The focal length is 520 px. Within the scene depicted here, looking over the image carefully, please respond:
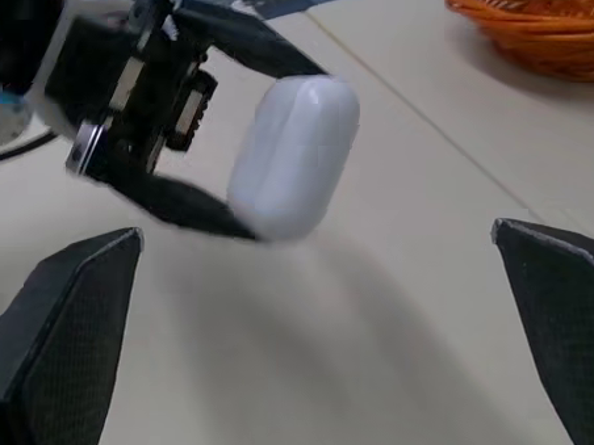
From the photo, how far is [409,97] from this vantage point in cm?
43.8

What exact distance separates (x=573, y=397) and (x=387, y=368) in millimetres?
169

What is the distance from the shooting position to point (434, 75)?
0.463m

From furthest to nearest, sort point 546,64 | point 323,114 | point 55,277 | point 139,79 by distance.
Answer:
point 546,64
point 139,79
point 323,114
point 55,277

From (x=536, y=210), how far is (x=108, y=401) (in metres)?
0.296

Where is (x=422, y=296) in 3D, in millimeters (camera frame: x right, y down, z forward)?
(66, 38, 274)

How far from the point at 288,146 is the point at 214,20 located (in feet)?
0.266

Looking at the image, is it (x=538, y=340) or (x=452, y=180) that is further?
(x=452, y=180)

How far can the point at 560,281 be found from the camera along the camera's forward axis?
83mm

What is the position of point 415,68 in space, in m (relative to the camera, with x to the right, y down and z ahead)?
(0.111, -0.145, 0.476)

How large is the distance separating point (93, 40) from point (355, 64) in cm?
35.6

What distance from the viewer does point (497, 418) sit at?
220mm

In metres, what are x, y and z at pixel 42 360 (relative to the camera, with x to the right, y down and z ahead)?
(-0.031, 0.017, 0.062)

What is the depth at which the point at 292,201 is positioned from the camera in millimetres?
130

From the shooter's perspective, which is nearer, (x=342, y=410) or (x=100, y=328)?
(x=100, y=328)

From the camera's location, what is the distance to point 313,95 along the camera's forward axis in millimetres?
126

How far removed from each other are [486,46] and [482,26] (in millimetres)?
65

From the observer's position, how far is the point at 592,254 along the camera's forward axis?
3.03 inches

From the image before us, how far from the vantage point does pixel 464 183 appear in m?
0.344

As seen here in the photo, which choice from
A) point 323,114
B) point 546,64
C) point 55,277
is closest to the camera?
point 55,277

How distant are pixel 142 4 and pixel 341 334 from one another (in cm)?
17.6

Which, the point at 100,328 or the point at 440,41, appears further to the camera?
the point at 440,41

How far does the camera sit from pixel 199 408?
235mm
